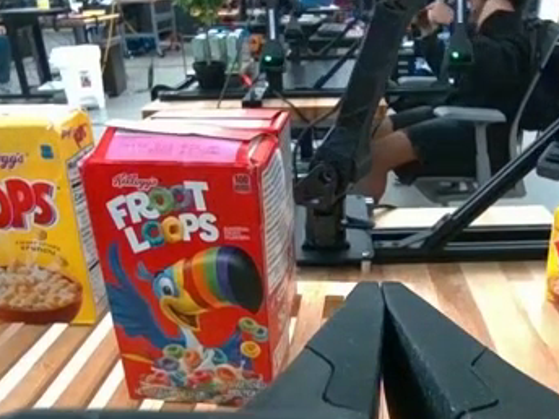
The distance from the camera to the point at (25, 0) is 193.7 in.
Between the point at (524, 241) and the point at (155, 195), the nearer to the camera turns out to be the point at (155, 195).
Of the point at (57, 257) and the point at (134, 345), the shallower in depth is the point at (134, 345).
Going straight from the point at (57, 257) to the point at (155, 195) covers 4.9 in.
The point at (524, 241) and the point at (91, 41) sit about 215.4 in from each other.
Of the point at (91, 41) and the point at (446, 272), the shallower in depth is the point at (446, 272).
